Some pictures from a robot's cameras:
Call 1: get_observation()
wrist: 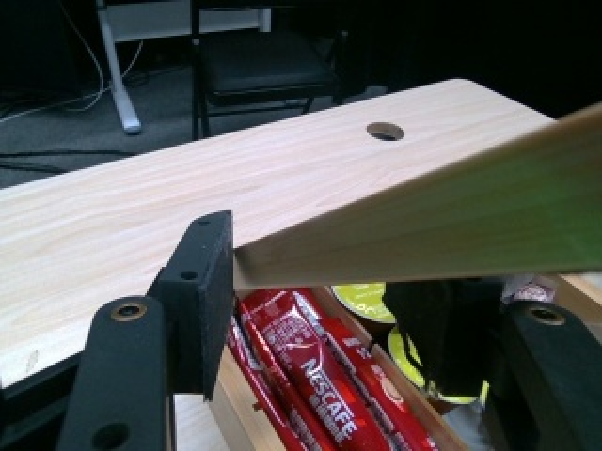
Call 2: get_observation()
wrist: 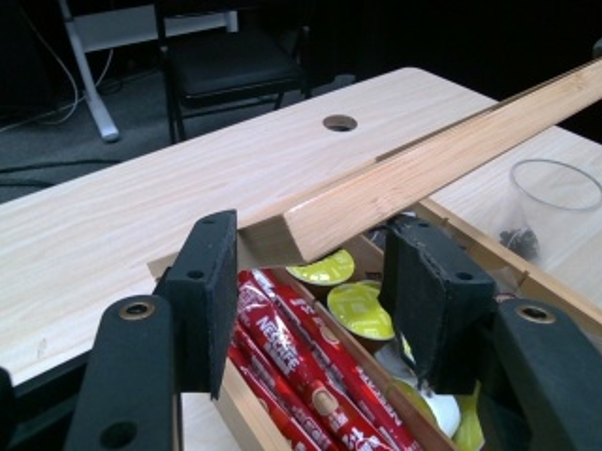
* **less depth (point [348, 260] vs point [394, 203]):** Point [394, 203].
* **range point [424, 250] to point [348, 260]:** 23.1cm.
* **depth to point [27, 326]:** 33.1cm.
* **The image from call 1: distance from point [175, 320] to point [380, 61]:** 182.5cm.
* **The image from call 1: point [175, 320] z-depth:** 7.4cm.
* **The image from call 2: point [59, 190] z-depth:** 46.2cm.
